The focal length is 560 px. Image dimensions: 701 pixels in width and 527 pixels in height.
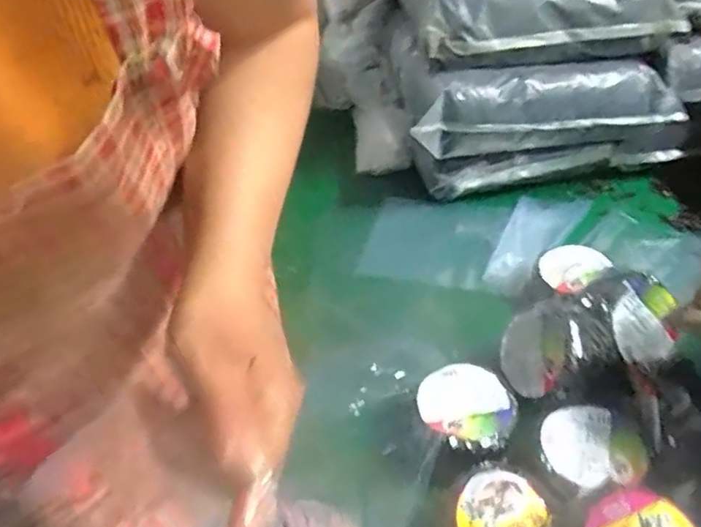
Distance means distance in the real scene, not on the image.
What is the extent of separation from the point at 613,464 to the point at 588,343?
203 millimetres

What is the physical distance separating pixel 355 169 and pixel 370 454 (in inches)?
37.85

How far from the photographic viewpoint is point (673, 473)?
0.822 metres

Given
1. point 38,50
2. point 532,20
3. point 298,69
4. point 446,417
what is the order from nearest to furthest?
point 38,50, point 298,69, point 446,417, point 532,20

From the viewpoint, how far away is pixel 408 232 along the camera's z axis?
1521 millimetres

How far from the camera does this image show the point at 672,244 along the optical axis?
130.1 centimetres

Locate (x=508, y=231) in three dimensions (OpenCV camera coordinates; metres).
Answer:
(0.392, -0.080, 1.368)

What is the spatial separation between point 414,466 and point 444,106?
0.782 metres

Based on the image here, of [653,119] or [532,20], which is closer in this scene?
[532,20]

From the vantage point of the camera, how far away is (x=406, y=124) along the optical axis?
5.384 ft

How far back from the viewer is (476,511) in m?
0.808

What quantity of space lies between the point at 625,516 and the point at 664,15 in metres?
1.099

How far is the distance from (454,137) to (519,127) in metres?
0.153

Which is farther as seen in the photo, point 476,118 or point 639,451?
point 476,118

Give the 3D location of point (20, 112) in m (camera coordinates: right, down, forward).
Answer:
(-0.101, -0.047, 0.174)

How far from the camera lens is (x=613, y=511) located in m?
0.717

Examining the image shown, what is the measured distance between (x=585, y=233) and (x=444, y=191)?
1.241 feet

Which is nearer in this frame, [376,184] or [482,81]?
[482,81]

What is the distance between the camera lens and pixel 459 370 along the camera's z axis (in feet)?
3.234

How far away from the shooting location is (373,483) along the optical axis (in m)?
0.937

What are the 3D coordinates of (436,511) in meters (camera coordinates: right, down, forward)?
(0.131, 0.372, 0.858)

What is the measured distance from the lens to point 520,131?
4.211 ft

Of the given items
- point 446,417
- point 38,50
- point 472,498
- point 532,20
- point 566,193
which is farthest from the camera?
point 566,193
